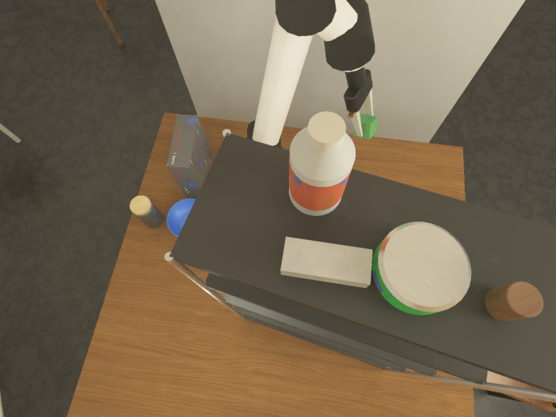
Report the depth value at the can at x=421, y=268. In cm, please. Reply in plain English.
The distance from the camera to the can at x=421, y=268 is 33.3 cm.
Which of the bottle at x=320, y=164 and point x=167, y=316 is at the front, depth-wise? Reply in plain English.
Of the bottle at x=320, y=164 and point x=167, y=316, the shallower in depth is the bottle at x=320, y=164.
how far away is point x=167, y=316 from the bottle at x=320, y=164
In cm, please. Reply in plain English.
Measured in 3D, the distance from the bottle at x=320, y=164 to point x=167, y=316 is 89.1 cm.
